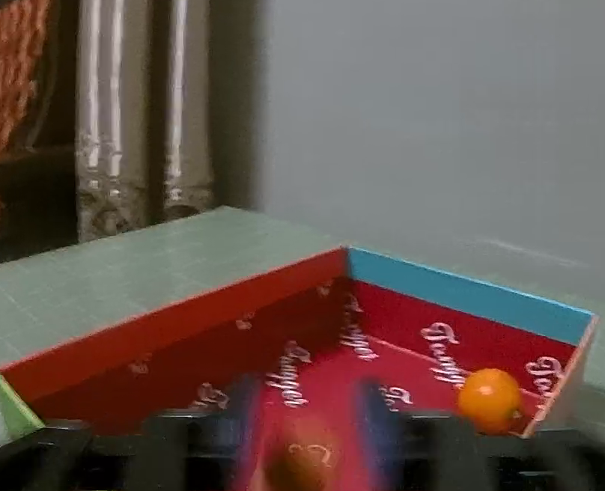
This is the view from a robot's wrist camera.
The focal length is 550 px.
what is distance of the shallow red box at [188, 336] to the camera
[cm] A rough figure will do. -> 27 centimeters.
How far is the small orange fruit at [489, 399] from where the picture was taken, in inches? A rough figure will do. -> 10 inches.
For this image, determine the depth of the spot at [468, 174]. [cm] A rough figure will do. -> 55 centimeters.
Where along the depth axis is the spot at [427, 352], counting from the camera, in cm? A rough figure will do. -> 33 centimeters.
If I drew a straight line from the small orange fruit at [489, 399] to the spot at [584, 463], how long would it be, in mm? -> 184 millimeters.
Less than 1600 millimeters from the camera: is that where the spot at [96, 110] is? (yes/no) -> Yes.
